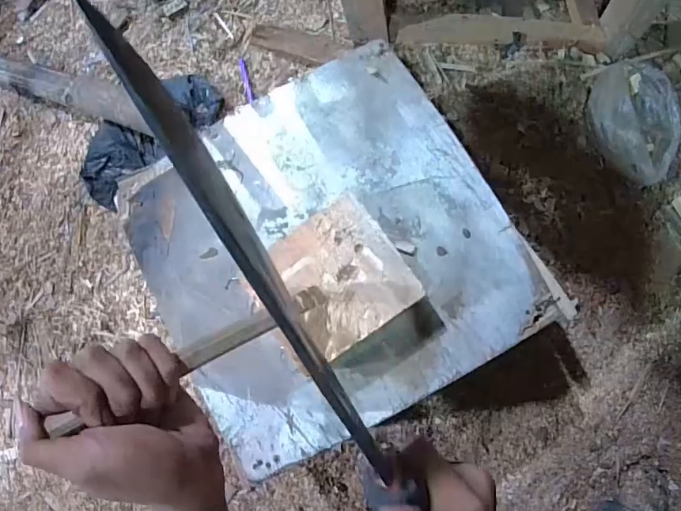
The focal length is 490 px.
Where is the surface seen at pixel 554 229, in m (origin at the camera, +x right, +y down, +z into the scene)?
(0.266, -0.040, 0.567)

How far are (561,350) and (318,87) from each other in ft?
1.356

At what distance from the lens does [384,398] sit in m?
0.391

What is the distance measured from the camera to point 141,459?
0.206m

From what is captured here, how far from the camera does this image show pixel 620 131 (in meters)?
0.512

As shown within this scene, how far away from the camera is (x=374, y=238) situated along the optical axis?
1.245 feet

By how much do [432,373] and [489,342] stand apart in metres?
0.056

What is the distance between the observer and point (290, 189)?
0.431 metres

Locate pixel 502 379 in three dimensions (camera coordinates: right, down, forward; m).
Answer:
(0.198, 0.145, 0.554)

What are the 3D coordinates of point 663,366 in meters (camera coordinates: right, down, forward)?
(0.423, 0.125, 0.520)

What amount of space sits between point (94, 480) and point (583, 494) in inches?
22.48

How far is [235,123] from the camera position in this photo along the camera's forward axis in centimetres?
45.1

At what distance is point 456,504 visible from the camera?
8.87 inches

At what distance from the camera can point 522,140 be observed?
0.590 meters

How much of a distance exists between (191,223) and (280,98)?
0.147 metres

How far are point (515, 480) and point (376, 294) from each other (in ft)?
1.150

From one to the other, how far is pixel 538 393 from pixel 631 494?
7.70 inches

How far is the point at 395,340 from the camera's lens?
0.399 m
